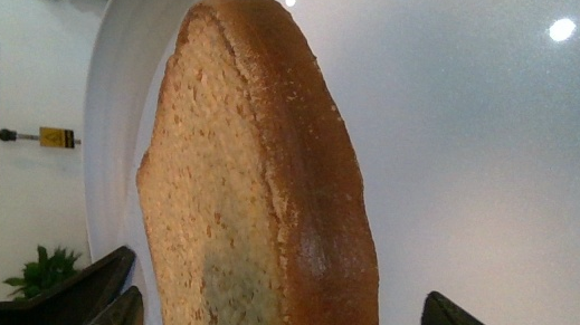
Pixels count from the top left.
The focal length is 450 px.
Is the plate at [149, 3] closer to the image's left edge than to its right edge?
yes
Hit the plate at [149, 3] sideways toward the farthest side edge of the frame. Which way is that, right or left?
right
